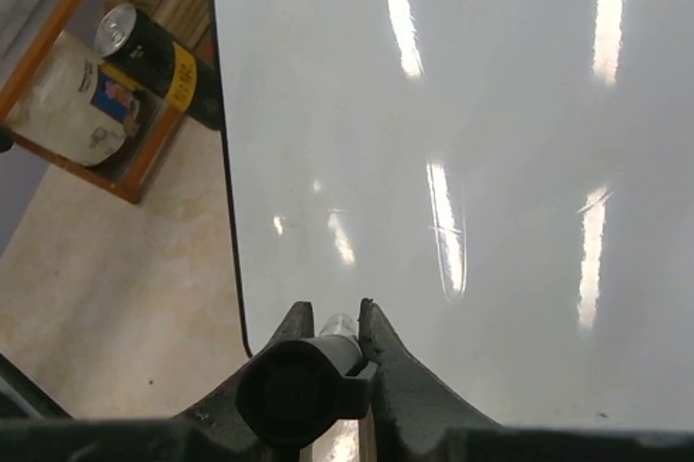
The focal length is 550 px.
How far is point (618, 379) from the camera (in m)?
0.273
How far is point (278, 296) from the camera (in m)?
0.401
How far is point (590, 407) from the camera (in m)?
0.284
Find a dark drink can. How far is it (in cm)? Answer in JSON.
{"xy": [131, 40], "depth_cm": 47.7}
